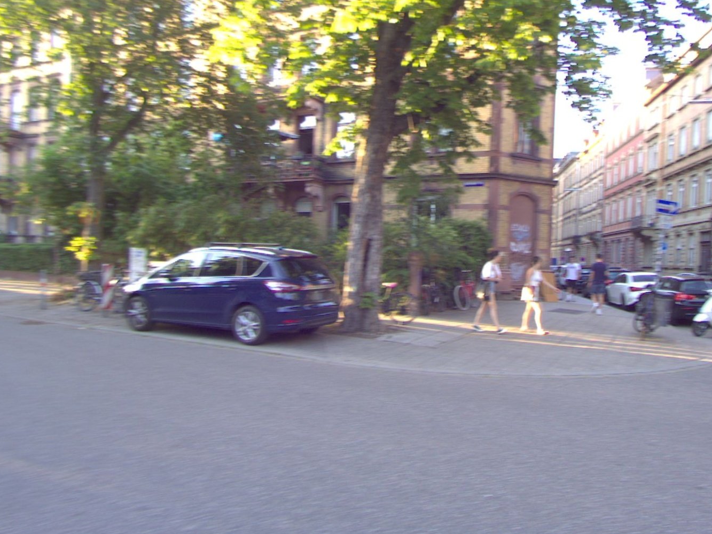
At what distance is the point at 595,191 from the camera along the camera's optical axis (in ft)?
195

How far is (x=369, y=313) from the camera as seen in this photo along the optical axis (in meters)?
10.8

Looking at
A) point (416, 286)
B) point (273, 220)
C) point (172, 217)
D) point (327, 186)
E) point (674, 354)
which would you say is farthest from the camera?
point (327, 186)

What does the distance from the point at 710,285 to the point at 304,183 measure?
15.8 metres

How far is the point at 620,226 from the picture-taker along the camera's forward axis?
48.7 meters

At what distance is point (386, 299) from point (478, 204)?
24.8 feet

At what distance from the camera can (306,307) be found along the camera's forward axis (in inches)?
369

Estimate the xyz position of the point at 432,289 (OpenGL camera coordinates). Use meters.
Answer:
(2.13, -0.61, -14.42)

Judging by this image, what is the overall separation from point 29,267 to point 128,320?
14510 millimetres

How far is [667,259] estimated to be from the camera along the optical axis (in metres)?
37.3

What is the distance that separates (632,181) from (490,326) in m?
42.1

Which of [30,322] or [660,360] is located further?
[30,322]

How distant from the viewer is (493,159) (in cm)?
1932

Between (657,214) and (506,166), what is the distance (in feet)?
29.0

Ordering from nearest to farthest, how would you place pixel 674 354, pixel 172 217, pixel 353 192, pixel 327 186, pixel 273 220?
pixel 674 354 < pixel 353 192 < pixel 273 220 < pixel 172 217 < pixel 327 186

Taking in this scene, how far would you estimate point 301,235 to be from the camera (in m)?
15.7

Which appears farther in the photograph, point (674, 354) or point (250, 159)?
point (250, 159)

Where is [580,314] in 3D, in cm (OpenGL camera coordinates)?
(625, -126, -1408)

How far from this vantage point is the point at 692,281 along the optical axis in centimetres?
1424

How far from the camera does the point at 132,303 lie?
10.8 meters

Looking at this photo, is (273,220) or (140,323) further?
(273,220)

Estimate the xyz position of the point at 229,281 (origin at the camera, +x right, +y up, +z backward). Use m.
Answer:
(-2.19, -0.24, -9.50)

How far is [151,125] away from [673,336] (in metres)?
14.3
